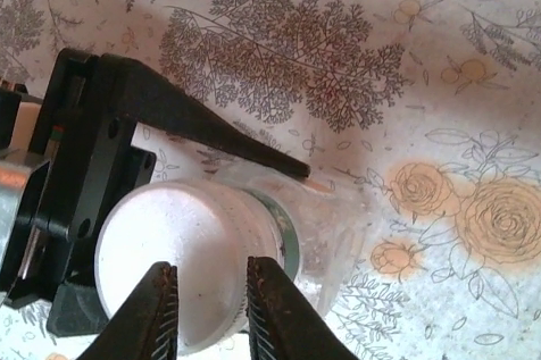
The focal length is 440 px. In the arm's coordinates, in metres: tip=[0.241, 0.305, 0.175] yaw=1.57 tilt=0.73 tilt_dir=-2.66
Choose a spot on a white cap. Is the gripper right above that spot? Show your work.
White cap: pixel (141, 249)
Where the gripper would land: (214, 281)
Error right in the picture ≈ -0.017 m
Error up in the picture ≈ 0.006 m
Picture right, in the arm's axes = (cos(yaw), sin(yaw)) = (cos(1.57), sin(1.57)) = (0.001, 1.000)
Picture up, in the arm's axes = (-sin(yaw), cos(yaw)) = (-1.000, 0.001)
Move = error right * picture right + error up * picture up = -0.017 * (0.001, 1.000) + 0.006 * (-1.000, 0.001) = (-0.006, -0.017) m
New position = tip + move = (0.241, 0.305) + (-0.006, -0.017) = (0.235, 0.288) m
Distance to move = sqrt((-0.006)^2 + (-0.017)^2) = 0.018 m
Lined up (within 0.02 m)? 0.018 < 0.02, so yes
